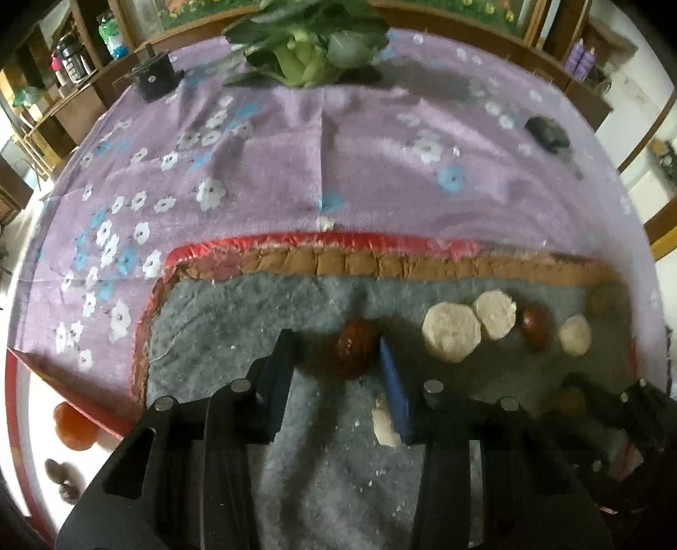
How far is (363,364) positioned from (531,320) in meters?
0.101

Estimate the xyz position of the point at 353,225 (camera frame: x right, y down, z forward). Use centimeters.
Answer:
(1.0, -2.9, 14.7)

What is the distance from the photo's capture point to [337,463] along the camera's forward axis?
4.06 inches

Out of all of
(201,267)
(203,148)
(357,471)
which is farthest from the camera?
(203,148)

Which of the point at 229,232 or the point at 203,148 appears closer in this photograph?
the point at 229,232

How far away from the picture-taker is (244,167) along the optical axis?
0.566 feet

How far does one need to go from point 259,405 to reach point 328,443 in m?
0.056

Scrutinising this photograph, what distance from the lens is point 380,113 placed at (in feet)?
0.631

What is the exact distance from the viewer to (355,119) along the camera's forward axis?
0.189 m

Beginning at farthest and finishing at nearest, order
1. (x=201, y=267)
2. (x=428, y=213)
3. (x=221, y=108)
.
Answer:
(x=221, y=108) > (x=428, y=213) > (x=201, y=267)

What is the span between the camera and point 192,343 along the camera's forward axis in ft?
0.395

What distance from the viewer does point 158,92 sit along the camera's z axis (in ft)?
0.744

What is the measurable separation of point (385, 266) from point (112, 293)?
188 mm

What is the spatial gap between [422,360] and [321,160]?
5.62 inches

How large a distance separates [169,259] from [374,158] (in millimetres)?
153

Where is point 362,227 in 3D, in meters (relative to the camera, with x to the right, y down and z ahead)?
(0.015, -0.027, 0.146)

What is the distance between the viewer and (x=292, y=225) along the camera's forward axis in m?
0.148

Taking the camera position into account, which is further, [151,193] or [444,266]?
[151,193]

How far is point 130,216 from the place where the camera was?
16.0 centimetres

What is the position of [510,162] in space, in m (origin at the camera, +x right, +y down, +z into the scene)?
(0.137, -0.089, 0.156)

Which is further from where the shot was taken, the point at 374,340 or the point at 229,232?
the point at 229,232

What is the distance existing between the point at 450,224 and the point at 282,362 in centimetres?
12.5

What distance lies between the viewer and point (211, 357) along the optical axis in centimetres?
11.9
